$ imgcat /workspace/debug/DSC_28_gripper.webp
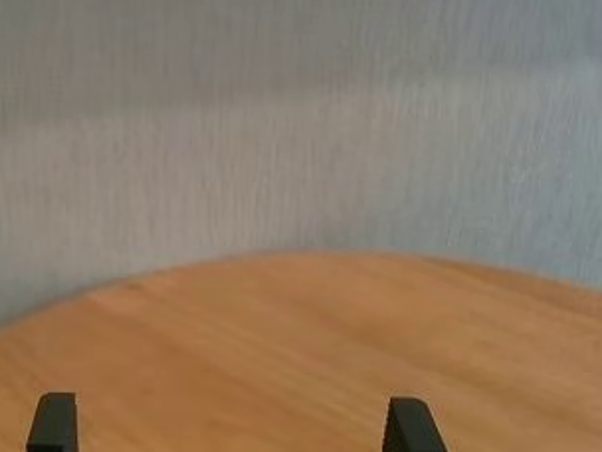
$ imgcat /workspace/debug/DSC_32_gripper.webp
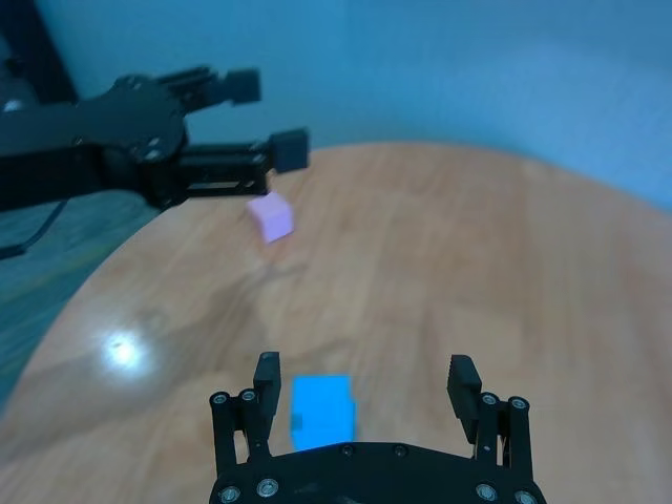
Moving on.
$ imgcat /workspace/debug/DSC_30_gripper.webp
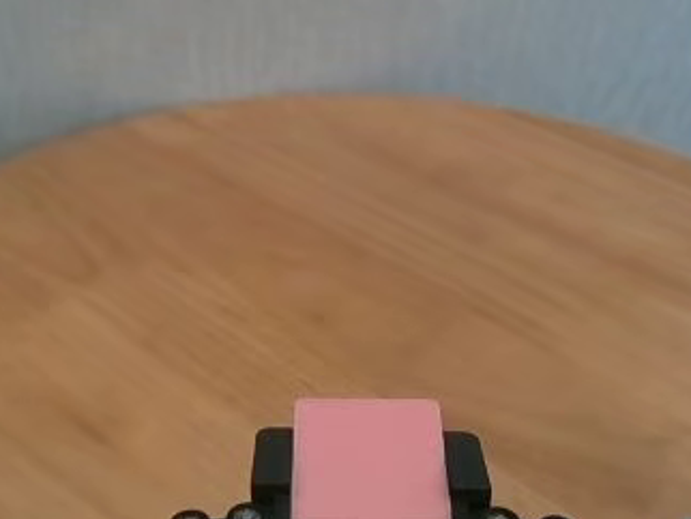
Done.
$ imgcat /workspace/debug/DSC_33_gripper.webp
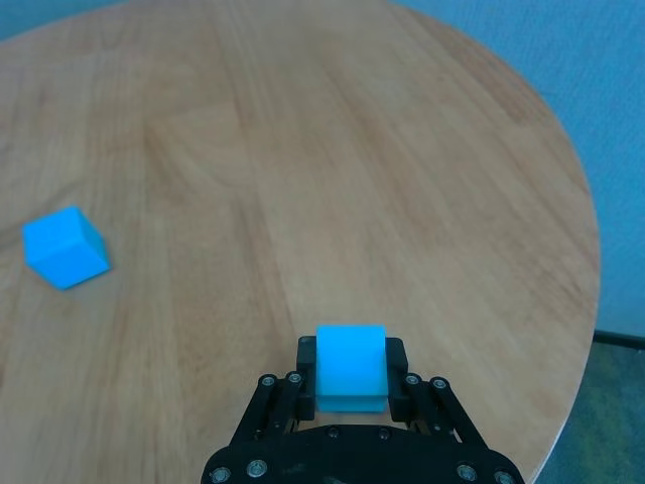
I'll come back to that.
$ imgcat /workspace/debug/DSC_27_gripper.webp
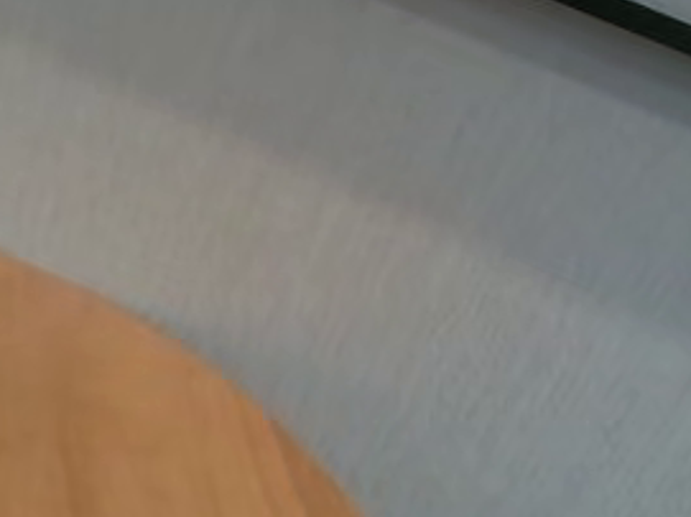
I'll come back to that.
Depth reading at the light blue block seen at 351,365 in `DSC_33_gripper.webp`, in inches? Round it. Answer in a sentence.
In camera coordinates, the light blue block seen at 351,365 in `DSC_33_gripper.webp` has a depth of 6 inches.
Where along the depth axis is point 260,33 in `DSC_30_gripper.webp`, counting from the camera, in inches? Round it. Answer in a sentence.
The estimated depth of point 260,33 in `DSC_30_gripper.webp` from the camera is 20 inches.
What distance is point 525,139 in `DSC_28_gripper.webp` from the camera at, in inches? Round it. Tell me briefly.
From the lens, point 525,139 in `DSC_28_gripper.webp` is about 25 inches away.
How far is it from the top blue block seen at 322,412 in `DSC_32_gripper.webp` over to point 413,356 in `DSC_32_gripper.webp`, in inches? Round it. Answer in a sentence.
The Euclidean distance from the top blue block seen at 322,412 in `DSC_32_gripper.webp` to point 413,356 in `DSC_32_gripper.webp` measures 4 inches.
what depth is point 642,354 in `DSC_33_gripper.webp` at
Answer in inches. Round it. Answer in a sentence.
The camera sees point 642,354 in `DSC_33_gripper.webp` at a depth of 38 inches.
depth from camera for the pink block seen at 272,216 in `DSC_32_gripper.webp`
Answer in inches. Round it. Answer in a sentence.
The image puts the pink block seen at 272,216 in `DSC_32_gripper.webp` at a depth of 15 inches.
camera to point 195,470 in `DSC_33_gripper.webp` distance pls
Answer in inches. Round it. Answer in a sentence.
The distance between the camera and point 195,470 in `DSC_33_gripper.webp` comes out to 7 inches.
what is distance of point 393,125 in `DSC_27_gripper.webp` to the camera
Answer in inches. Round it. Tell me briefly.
The depth of point 393,125 in `DSC_27_gripper.webp` is 21 inches.
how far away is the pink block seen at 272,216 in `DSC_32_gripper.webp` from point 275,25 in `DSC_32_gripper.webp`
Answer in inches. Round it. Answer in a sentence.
Point 275,25 in `DSC_32_gripper.webp` and the pink block seen at 272,216 in `DSC_32_gripper.webp` are 19 inches apart.
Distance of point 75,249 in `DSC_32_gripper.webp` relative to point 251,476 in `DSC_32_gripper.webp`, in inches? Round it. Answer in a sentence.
Measured point to point, point 251,476 in `DSC_32_gripper.webp` and point 75,249 in `DSC_32_gripper.webp` are 63 inches apart.
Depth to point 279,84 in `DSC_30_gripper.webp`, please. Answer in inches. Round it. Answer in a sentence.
Along the camera's viewing axis, point 279,84 in `DSC_30_gripper.webp` is 21 inches out.
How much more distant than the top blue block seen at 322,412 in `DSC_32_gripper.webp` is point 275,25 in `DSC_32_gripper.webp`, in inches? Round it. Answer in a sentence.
Taking the top blue block seen at 322,412 in `DSC_32_gripper.webp` as the reference, point 275,25 in `DSC_32_gripper.webp` is farther away by 19 inches.
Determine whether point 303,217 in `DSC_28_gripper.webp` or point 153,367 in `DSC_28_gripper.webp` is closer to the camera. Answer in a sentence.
Between point 303,217 in `DSC_28_gripper.webp` and point 153,367 in `DSC_28_gripper.webp`, the one more in the foreground is point 153,367 in `DSC_28_gripper.webp`.
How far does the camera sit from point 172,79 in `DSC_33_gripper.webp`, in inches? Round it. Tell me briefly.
Measured from the camera, point 172,79 in `DSC_33_gripper.webp` is 14 inches away.
